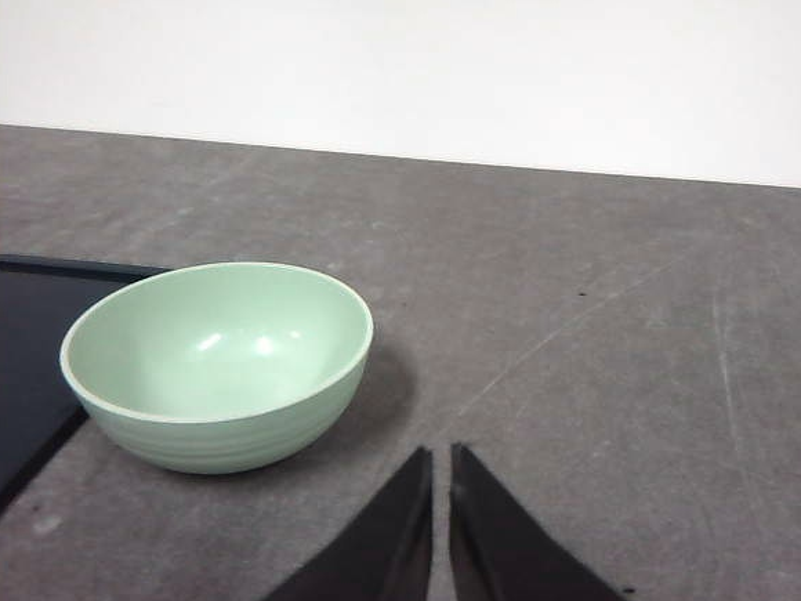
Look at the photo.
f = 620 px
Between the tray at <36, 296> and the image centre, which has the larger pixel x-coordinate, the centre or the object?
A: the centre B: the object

A: the centre

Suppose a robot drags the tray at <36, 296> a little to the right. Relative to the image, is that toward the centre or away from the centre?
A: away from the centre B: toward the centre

B: toward the centre

